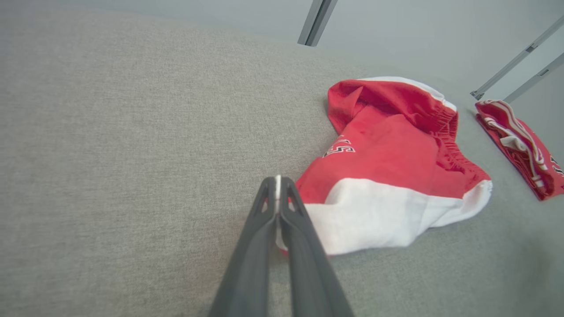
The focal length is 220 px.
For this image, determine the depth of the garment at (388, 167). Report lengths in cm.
Around 15.3 cm.
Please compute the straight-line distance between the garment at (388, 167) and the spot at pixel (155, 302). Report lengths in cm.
Around 16.7 cm, point to point.
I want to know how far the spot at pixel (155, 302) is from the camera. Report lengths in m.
Around 0.113 m.
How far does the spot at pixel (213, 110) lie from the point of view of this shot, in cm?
Around 19.8 cm.
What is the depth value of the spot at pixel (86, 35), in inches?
Estimated at 8.4 in.
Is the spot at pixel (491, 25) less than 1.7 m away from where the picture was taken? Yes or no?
Yes.
